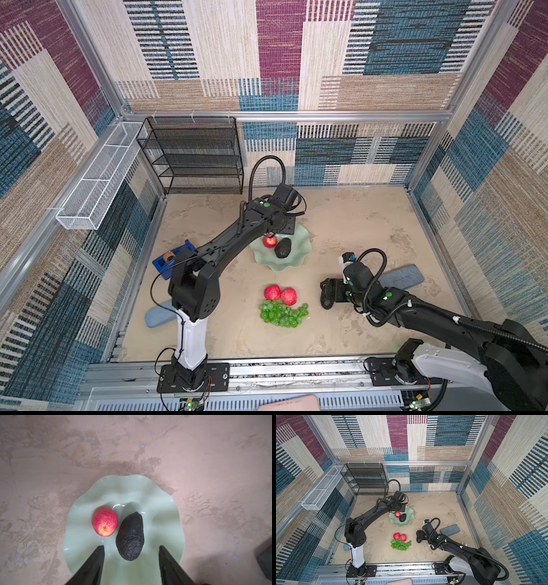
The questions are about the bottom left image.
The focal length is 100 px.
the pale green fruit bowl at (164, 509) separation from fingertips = 136mm
